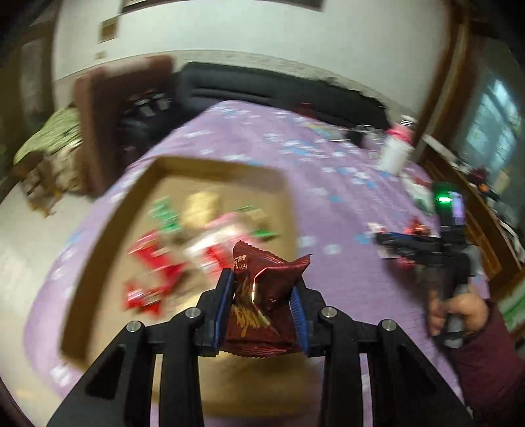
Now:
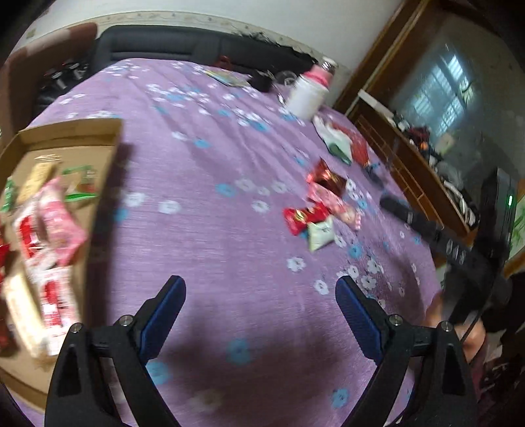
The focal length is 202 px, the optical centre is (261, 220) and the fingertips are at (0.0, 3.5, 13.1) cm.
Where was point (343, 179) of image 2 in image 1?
[428, 230]
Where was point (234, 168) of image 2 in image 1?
[362, 221]
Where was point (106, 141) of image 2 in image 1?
[269, 187]
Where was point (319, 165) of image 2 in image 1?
[413, 219]
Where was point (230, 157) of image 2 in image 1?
[357, 212]
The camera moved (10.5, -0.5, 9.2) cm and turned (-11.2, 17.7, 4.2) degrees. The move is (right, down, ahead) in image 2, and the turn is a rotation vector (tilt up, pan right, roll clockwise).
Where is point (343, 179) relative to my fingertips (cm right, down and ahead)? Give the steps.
Match in image 1: (428, 230)
Lens distortion: too large to triangulate
Estimated depth ~ 31.3 cm
Right of the camera ~ 13.8 cm
Down from the camera ~ -6.8 cm
Offset = (right, down, depth) - fingertips = (13.8, -6.8, 31.3) - (0.0, 3.5, 13.1) = (13.8, -10.3, 18.2) cm
If I closed now, would that point be between the fingertips? no
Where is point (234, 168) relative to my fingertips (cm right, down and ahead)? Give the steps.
Match in image 1: (362, 221)
Lens distortion: too large to triangulate
Estimated depth ~ 26.3 cm
Right of the camera ~ -3.6 cm
Down from the camera ~ -7.0 cm
Offset = (right, down, depth) - fingertips = (-3.6, -7.0, 26.3) - (0.0, 3.5, 13.1) = (-3.6, -10.5, 13.2) cm
If I closed now, would that point be between the fingertips? no
